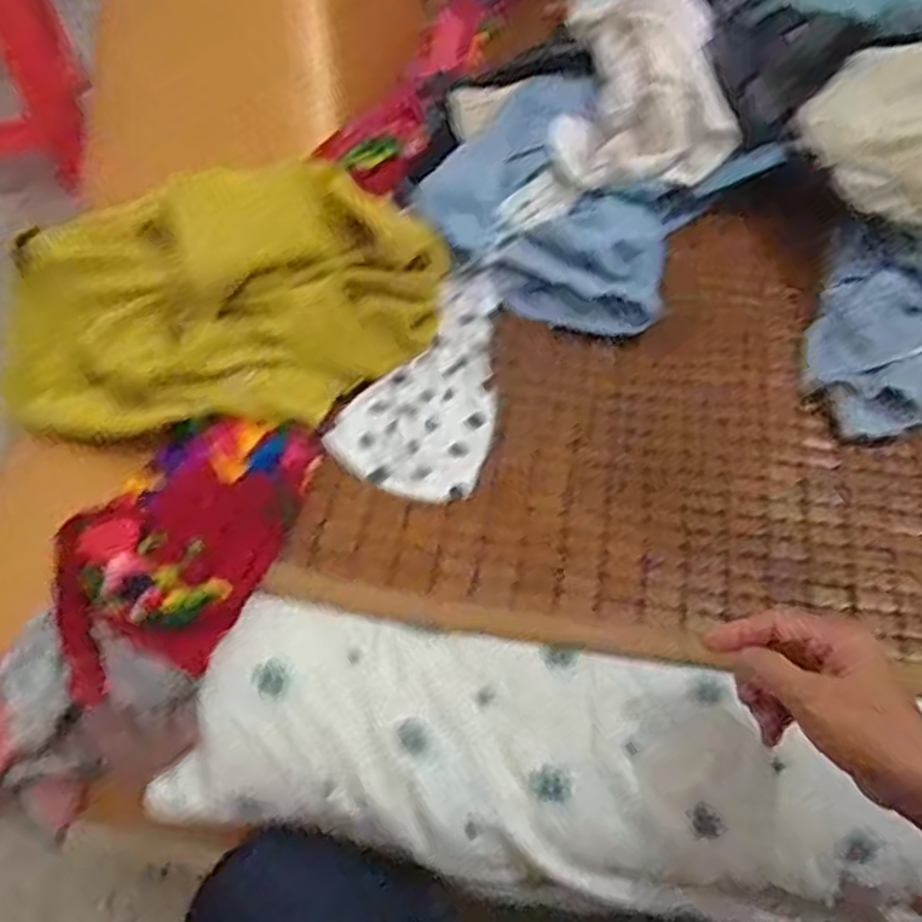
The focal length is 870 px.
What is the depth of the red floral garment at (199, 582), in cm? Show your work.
Edge pixels: (263, 426), (75, 707)
Actual span ≈ 22.4 cm
Span in pixels = √((263 - 75)² + (707 - 426)²) = 338 px
Distance = focal length · actual span / span in pixels = 870 · 22.4 / 338 = 57.7 cm
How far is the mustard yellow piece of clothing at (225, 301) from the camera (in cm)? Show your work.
Edge pixels: (6, 306), (449, 273)
Actual span ≈ 33.4 cm
Span in pixels = √((449 - 6)² + (306 - 273)²) = 444 px
Distance = focal length · actual span / span in pixels = 870 · 33.4 / 444 = 65.4 cm
